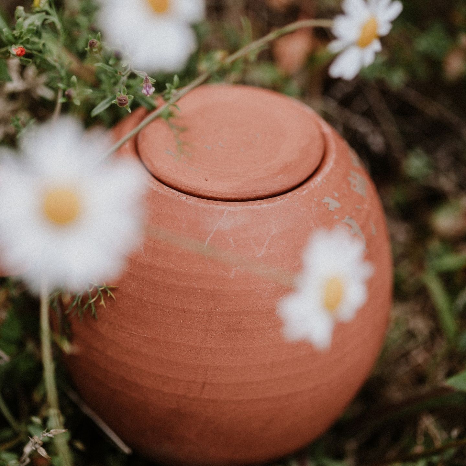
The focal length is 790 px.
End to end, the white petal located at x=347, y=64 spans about 1.6 cm.
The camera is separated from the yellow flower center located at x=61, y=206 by 25.2 cm.
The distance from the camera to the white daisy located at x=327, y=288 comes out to 27.9 cm.
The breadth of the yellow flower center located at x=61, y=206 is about 1.2 cm.
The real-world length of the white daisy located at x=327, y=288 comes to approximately 4.2 cm.
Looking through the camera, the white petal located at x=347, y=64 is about 31.9 cm away.
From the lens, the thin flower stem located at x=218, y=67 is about 31.8 cm away.
